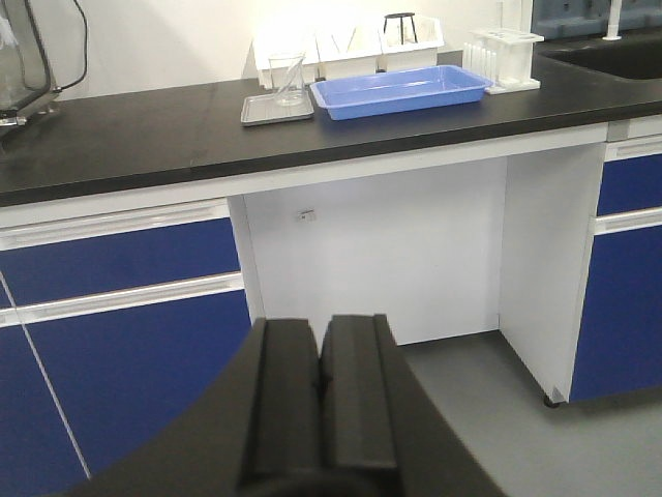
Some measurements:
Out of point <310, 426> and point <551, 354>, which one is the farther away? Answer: Point <551, 354>.
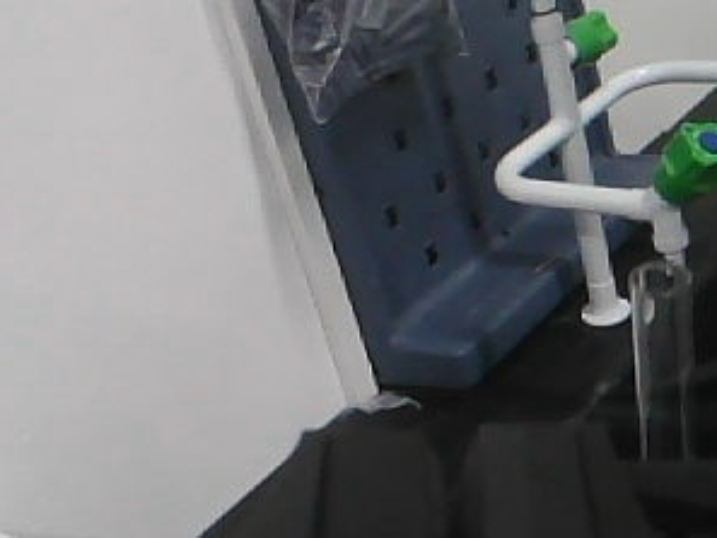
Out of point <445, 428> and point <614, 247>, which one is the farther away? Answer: Point <614, 247>.
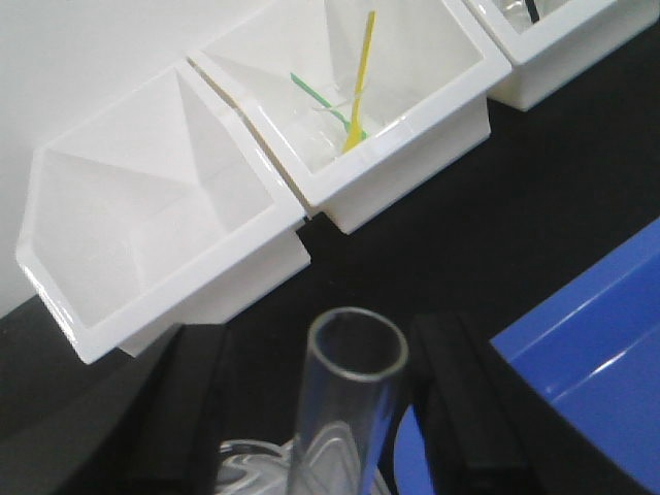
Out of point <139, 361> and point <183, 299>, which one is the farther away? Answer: Point <183, 299>.
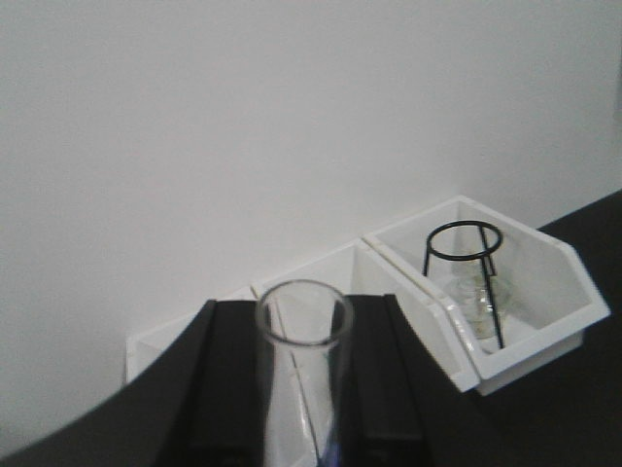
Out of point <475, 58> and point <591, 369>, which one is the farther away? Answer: Point <475, 58>.
